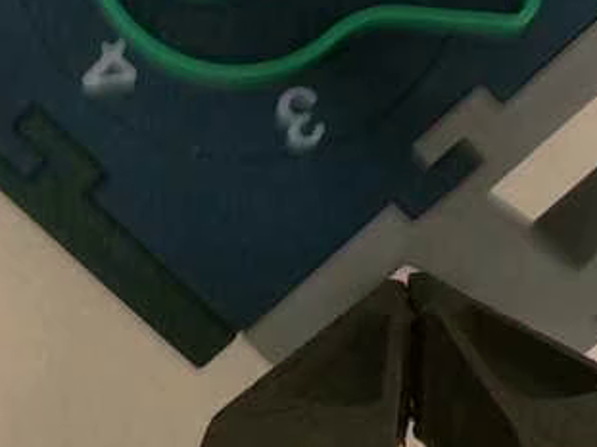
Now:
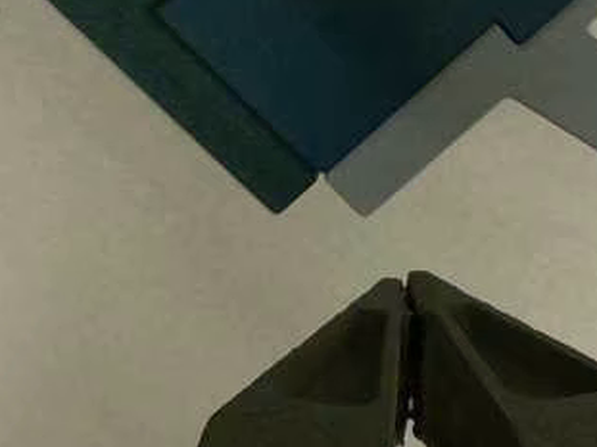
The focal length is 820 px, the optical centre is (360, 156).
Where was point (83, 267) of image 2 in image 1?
[27, 385]
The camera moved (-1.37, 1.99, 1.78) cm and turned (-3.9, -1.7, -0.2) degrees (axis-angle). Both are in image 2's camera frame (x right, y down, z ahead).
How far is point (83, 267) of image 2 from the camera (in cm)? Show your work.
In image 1: (27, 385)
Lens distortion: small
Corrected for the turn = (27, 385) rotated by (3.9, 1.7, 0.2) degrees = (59, 323)
Shift in y = 323 - 267 = 56 px
Pixels from centre = 323 - 156 = 167 px
Depth = (focal length * move down - pixels from centre * move ahead) / shift = (820 * 1.99 - 167 * 1.78) / 56 = (1631.8 - 297.26) / 56 = 1334.54 / 56 = 23.8 cm
